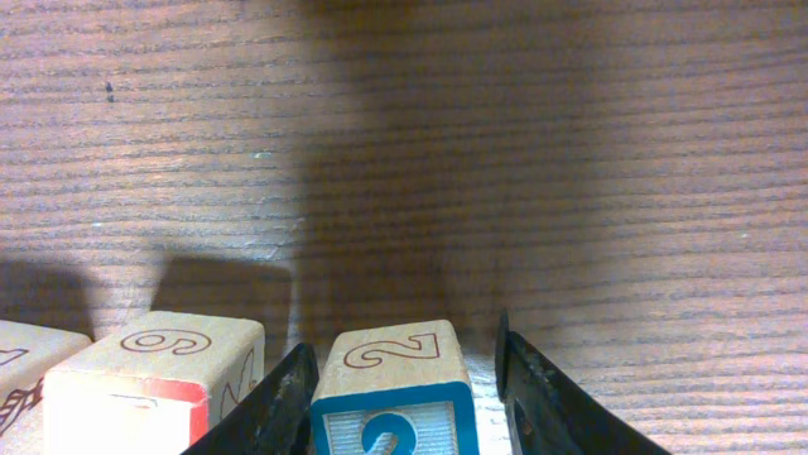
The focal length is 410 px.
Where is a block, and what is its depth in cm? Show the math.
Pixel: (392, 403)
Edge pixels: (318, 388), (470, 388)
Apparent size = 470 - 318 = 152 px
Physical size ≈ 2.7 cm
Distance = focal length * physical size / apparent size = 410 * 2.7 / 152 = 7.3 cm
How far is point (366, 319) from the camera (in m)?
0.102
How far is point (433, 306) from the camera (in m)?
0.101
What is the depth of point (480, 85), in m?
0.094
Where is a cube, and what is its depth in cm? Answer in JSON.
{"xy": [34, 346], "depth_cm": 9.3}
